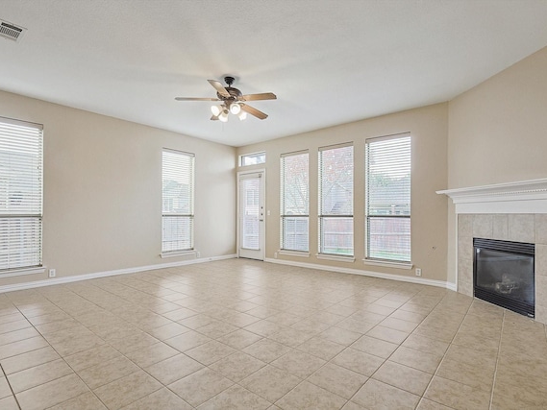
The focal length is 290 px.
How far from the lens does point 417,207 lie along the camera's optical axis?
15.7 feet

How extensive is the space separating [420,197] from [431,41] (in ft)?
8.24

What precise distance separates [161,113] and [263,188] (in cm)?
283

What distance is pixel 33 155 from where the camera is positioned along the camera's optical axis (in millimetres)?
4507

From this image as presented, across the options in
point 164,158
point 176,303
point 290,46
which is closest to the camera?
point 290,46

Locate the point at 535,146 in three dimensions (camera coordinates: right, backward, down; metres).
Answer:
(2.86, -3.17, -0.64)

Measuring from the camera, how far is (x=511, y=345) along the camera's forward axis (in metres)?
2.56

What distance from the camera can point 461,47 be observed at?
306cm

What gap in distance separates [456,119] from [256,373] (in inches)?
174

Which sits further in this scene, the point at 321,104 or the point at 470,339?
the point at 321,104

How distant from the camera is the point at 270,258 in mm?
6856

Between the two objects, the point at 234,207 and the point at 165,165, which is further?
the point at 234,207

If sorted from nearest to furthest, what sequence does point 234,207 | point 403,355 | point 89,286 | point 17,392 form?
point 17,392, point 403,355, point 89,286, point 234,207

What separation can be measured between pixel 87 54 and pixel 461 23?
3.81 meters

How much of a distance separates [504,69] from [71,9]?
463cm

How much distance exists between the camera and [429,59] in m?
3.28

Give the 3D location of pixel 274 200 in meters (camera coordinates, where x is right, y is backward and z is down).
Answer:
(0.02, -6.79, -0.11)

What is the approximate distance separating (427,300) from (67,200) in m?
5.64

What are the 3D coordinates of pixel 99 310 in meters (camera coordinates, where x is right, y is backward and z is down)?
(-2.03, -3.41, 1.24)

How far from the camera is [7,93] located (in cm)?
425

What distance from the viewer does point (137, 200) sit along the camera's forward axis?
223 inches

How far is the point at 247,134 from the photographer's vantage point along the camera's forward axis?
6.41 metres
